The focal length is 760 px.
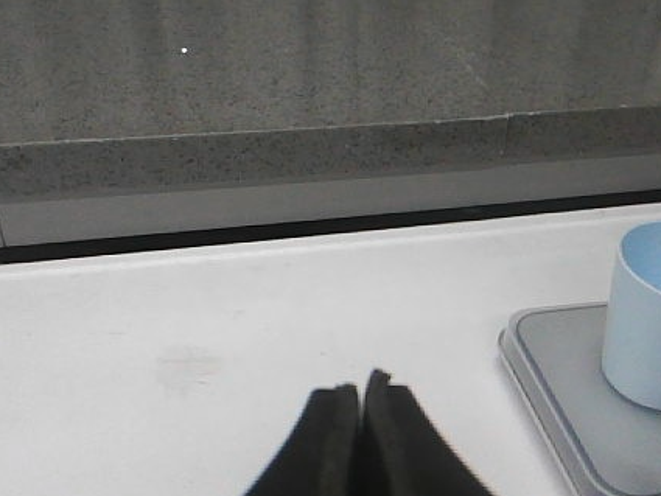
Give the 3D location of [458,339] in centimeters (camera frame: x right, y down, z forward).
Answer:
(8.6, 6.2, 51.0)

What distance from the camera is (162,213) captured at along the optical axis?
0.583 meters

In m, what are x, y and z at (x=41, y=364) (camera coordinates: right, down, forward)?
(-0.181, 0.073, 0.486)

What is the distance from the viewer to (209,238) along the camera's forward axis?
23.82 inches

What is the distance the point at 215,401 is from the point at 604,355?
0.755ft

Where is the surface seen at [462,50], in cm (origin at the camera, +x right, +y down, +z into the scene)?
(11.8, -17.6, 68.1)

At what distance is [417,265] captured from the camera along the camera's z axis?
1.897ft

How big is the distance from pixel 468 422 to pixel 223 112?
0.924ft

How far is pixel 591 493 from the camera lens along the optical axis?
378 millimetres

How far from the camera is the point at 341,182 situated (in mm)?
598

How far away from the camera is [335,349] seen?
50.1 centimetres

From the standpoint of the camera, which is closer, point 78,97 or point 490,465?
point 490,465

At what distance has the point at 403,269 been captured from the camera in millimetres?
574

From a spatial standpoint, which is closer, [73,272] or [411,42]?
[73,272]

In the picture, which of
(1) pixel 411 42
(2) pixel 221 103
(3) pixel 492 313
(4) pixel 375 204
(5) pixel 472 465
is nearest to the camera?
(5) pixel 472 465

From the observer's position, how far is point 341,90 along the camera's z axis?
0.601 meters

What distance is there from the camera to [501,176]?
626mm

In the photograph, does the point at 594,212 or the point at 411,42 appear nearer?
the point at 594,212

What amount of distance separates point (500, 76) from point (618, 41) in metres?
0.155

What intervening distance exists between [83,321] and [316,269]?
16.7 centimetres

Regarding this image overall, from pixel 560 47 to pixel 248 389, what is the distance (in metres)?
0.434

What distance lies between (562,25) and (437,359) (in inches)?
16.17

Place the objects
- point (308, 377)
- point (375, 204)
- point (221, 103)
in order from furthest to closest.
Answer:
point (375, 204) → point (221, 103) → point (308, 377)
